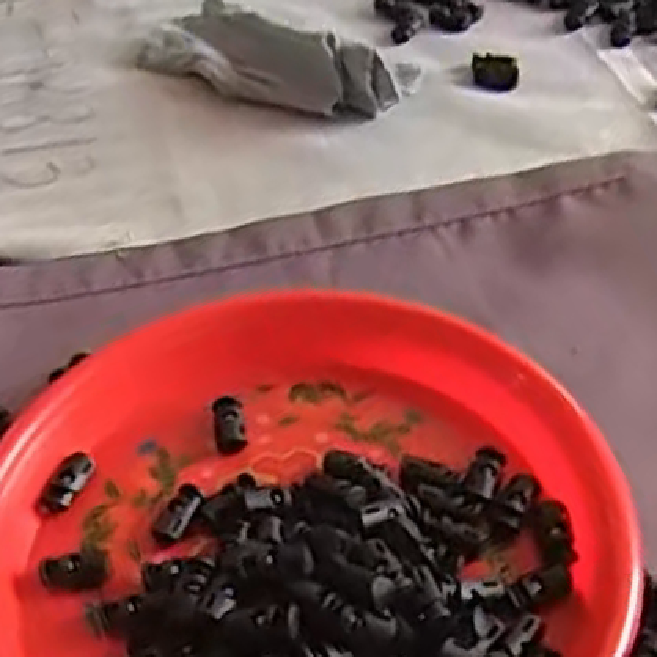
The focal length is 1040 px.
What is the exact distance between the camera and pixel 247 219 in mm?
562

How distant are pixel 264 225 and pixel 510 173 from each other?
0.137 m

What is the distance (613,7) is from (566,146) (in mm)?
147

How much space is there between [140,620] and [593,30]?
0.485 meters

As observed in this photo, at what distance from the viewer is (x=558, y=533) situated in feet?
1.341

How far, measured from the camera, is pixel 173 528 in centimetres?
42.0

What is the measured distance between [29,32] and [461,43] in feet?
0.981

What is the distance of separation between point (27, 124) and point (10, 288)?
0.170 meters

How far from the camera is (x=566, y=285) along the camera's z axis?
0.518 meters

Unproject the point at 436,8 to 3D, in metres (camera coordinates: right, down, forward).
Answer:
(0.071, -0.211, 0.709)

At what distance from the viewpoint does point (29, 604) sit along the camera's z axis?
40.7 cm

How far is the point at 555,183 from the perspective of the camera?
0.564 metres

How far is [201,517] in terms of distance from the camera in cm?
42.0

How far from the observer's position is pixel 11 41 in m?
0.731

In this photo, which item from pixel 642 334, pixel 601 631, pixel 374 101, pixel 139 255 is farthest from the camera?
pixel 374 101

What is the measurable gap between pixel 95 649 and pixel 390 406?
16.4cm

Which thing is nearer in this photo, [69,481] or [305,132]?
[69,481]

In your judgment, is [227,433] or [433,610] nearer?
[433,610]

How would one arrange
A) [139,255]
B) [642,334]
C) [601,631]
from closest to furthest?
[601,631] → [642,334] → [139,255]

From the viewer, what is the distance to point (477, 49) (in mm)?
667

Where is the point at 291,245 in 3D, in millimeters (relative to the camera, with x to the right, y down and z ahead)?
(-19, -43, 548)

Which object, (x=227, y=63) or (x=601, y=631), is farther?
(x=227, y=63)

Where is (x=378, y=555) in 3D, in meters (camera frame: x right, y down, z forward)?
(0.018, 0.084, 0.382)
